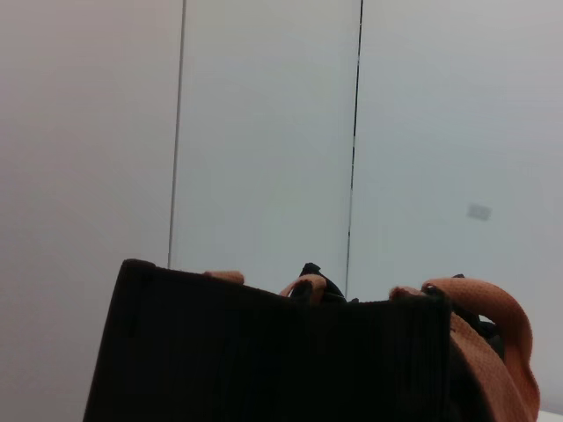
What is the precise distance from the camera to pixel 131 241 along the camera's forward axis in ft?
1.678

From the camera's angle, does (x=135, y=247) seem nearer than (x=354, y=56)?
Yes

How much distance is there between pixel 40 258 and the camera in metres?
0.432

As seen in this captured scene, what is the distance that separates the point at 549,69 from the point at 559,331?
1.179 feet

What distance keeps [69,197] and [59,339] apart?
0.390ft

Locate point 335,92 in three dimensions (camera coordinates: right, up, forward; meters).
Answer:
(0.094, 0.191, 0.845)

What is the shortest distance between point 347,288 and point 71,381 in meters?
0.521

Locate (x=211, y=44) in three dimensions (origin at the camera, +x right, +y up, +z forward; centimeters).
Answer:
(-7.1, 18.9, 60.0)

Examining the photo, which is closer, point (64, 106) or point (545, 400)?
point (64, 106)

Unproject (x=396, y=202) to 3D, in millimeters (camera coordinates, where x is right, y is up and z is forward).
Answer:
(192, 17, 854)

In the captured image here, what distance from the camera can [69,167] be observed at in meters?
0.453

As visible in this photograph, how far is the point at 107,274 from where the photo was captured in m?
0.489

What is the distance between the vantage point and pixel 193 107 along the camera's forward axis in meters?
0.578

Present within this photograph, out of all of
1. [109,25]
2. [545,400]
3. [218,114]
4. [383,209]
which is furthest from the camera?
[383,209]

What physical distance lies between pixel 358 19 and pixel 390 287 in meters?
0.446

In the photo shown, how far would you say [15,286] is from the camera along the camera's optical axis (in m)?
0.415

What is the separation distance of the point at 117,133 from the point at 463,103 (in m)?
0.534

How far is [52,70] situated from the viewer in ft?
1.432

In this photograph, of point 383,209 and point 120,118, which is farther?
point 383,209

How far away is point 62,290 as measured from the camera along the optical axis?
45.0 centimetres

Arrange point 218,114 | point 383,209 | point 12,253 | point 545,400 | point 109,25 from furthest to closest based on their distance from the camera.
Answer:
point 383,209, point 545,400, point 218,114, point 109,25, point 12,253

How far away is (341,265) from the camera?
2.899 feet

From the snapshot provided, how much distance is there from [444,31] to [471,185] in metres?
0.241
